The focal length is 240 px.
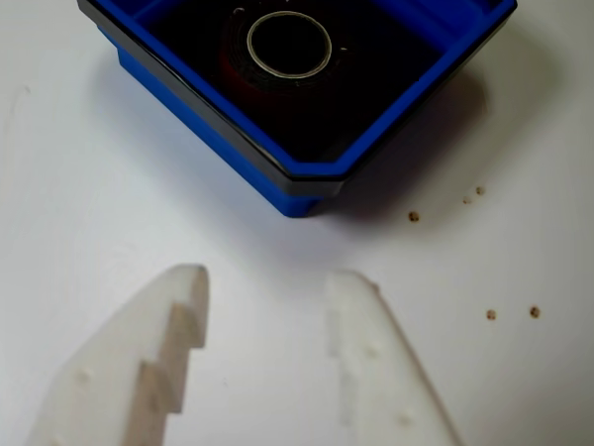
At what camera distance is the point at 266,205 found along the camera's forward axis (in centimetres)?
24.9

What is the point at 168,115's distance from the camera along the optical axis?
0.26 m

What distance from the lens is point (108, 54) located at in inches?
10.65

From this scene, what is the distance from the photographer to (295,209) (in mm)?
237
